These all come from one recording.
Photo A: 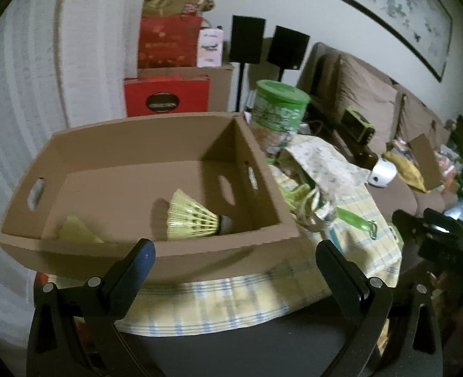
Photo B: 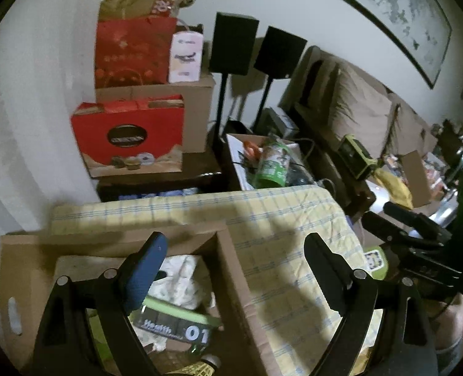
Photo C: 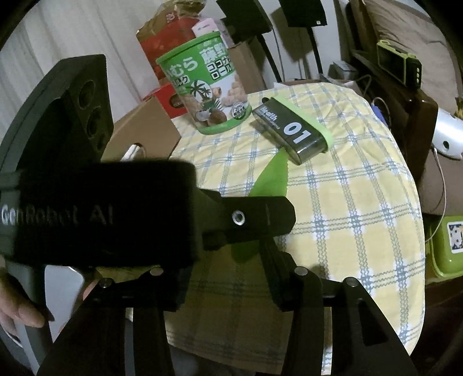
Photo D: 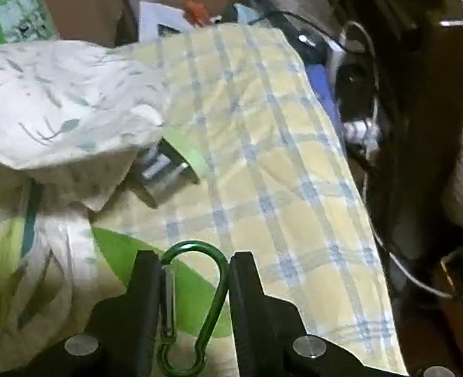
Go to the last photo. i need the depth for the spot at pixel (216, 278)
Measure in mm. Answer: The spot at pixel (216, 278) sits about 235 millimeters away.
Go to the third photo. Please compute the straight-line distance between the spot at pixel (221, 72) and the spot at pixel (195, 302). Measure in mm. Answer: Around 255 millimeters, point to point.
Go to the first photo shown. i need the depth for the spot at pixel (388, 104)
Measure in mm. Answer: About 830 millimeters from the camera.
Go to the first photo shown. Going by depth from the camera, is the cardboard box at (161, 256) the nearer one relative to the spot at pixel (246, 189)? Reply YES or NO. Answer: YES.
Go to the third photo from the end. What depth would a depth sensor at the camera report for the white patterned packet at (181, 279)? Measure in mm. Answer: Its depth is about 210 millimeters.
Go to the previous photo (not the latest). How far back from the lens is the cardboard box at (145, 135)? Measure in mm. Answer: 224 millimeters from the camera.
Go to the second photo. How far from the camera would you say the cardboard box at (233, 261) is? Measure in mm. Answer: Its depth is about 189 millimeters.
